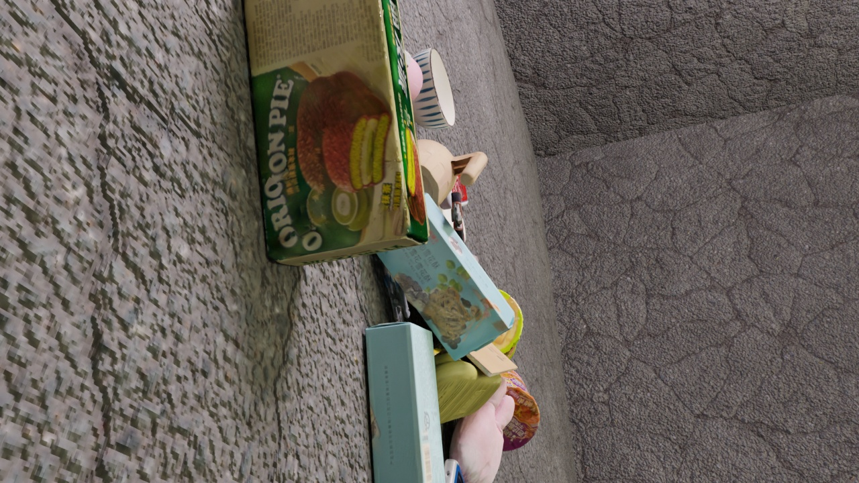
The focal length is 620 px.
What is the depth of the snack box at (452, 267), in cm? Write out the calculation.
Opposite edges: (424, 196), (514, 322)
Real size ~ 17.0 cm
Size in pixels = sqrt((514 - 424)**2 + (322 - 196)**2) = 155 px
Depth = focal length * real size / size in pixels = 620 * 17.0 / 155 = 68.0 cm
